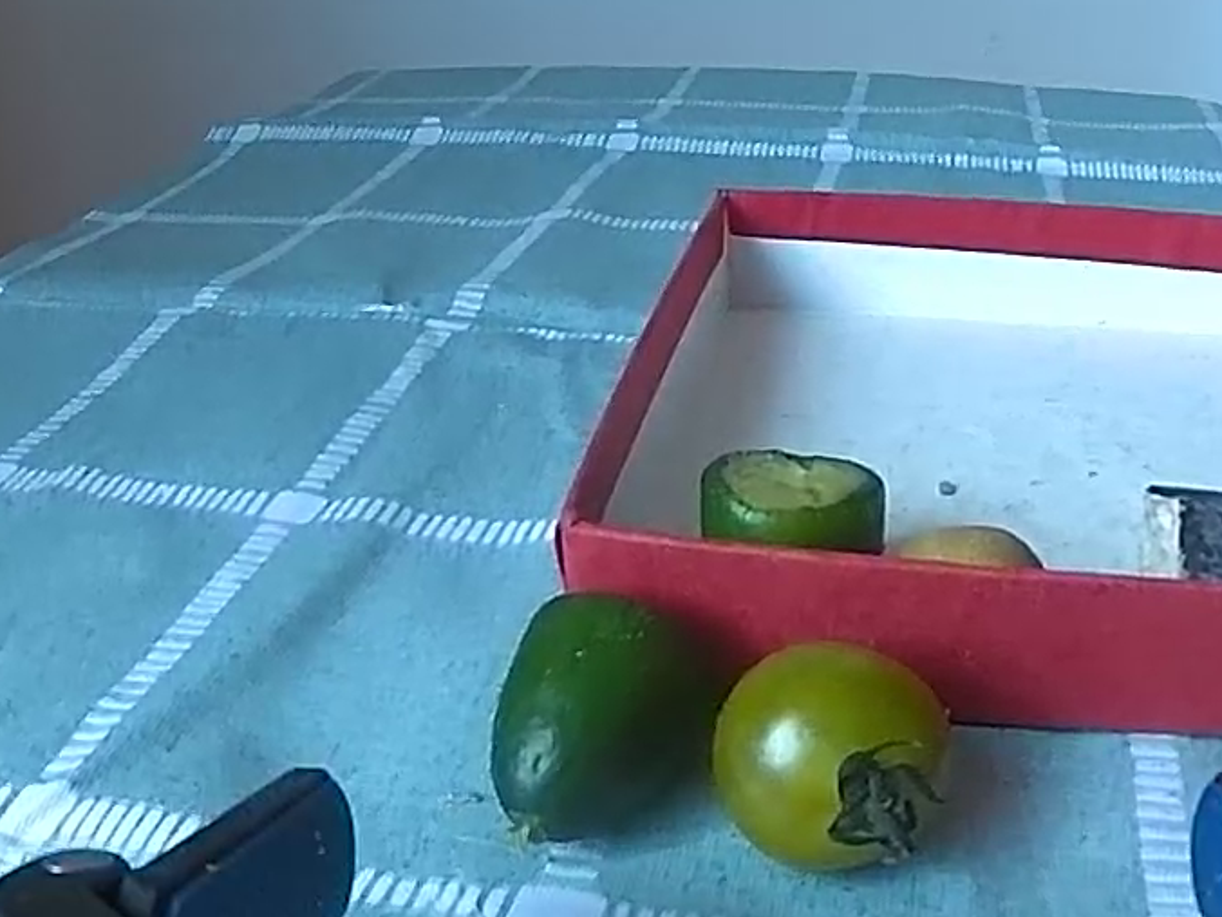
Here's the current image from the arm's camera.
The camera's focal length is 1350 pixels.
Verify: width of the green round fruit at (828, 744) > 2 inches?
No.
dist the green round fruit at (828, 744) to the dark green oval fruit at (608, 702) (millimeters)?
~33 millimeters.
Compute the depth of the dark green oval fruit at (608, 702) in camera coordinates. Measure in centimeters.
~19.0 centimeters.
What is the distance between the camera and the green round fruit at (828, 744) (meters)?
~0.179 meters.
